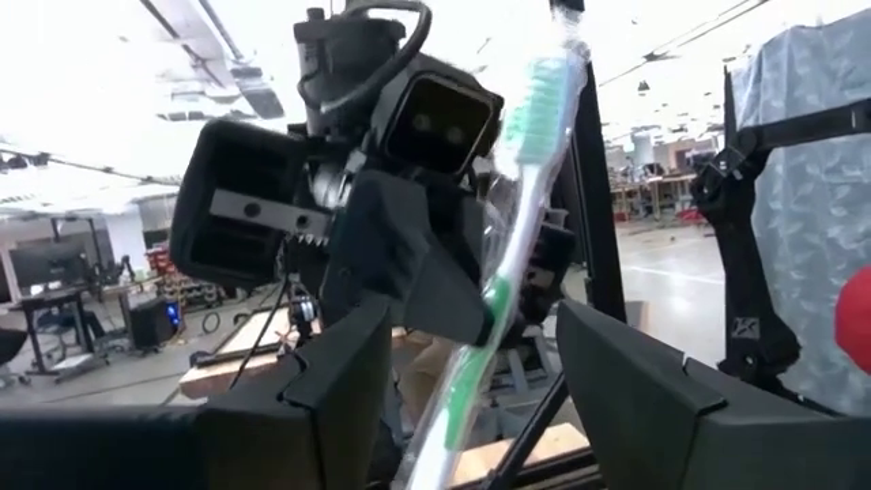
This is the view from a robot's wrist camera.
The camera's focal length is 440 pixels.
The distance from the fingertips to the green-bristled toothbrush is 1.9in.
